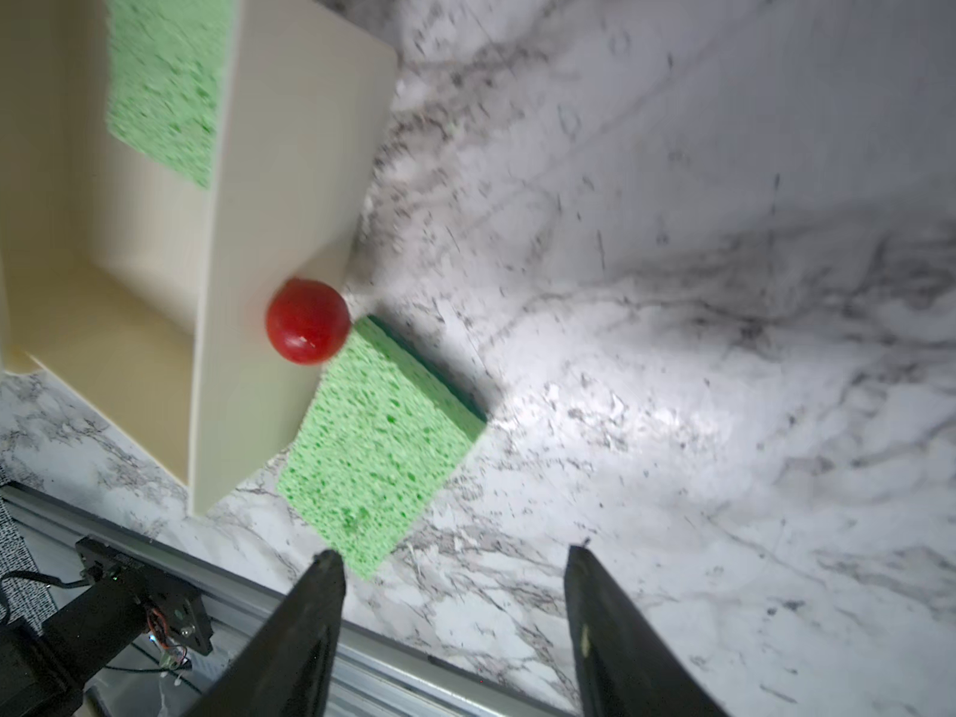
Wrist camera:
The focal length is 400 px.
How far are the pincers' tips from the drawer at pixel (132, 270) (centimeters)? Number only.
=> 26.1
